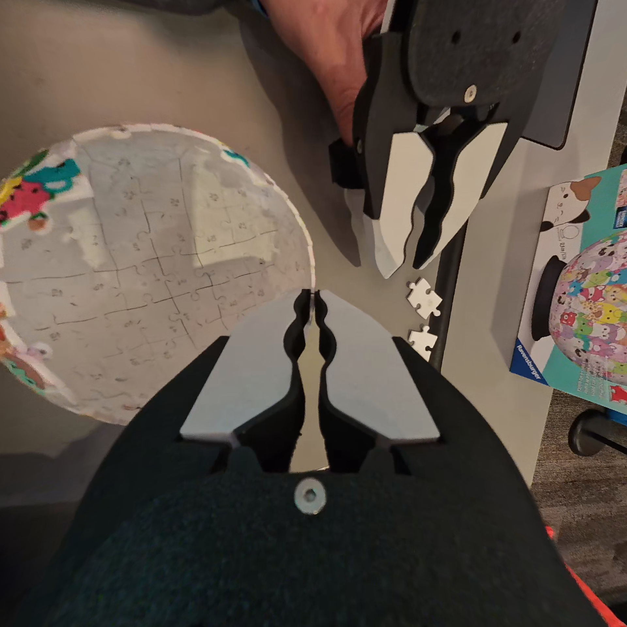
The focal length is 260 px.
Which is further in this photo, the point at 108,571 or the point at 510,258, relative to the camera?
the point at 510,258

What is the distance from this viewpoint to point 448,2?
3.71 inches

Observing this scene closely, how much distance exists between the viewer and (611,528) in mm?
1496

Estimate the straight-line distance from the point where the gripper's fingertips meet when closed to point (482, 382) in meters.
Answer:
0.24

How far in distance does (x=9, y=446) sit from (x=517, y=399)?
1.464 feet

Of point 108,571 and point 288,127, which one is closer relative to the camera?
point 108,571

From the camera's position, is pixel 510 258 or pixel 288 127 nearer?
pixel 288 127

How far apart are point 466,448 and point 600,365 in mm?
246

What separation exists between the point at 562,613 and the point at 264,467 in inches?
8.17

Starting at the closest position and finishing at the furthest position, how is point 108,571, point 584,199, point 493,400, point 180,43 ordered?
1. point 108,571
2. point 180,43
3. point 584,199
4. point 493,400

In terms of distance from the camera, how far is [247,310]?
17.4 centimetres

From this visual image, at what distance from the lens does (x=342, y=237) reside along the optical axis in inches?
8.61

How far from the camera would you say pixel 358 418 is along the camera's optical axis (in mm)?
67

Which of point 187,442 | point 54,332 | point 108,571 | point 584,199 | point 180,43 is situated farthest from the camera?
point 584,199

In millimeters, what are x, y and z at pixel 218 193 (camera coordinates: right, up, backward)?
(-43, 55, -120)

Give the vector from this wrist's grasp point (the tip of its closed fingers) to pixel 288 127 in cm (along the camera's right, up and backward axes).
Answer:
(-1.8, 12.9, -5.4)

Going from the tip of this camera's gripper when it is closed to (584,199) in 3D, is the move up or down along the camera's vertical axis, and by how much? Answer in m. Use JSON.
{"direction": "up", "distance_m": 0.091}

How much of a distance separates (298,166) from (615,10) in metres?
0.35

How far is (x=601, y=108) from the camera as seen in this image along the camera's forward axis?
264 millimetres

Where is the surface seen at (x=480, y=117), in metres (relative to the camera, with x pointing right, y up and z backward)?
(0.083, 0.097, -0.130)

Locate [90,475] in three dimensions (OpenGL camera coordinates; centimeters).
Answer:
(-16.5, -12.0, -19.4)

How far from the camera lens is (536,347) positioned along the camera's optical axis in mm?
258

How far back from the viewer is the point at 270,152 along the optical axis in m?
0.20

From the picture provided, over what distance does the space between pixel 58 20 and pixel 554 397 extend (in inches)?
70.39

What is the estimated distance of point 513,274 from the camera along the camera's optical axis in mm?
266

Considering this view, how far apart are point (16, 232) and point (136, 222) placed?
1.93 inches

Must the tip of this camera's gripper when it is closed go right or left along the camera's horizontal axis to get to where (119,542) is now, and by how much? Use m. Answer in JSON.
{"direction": "left", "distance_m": 0.031}
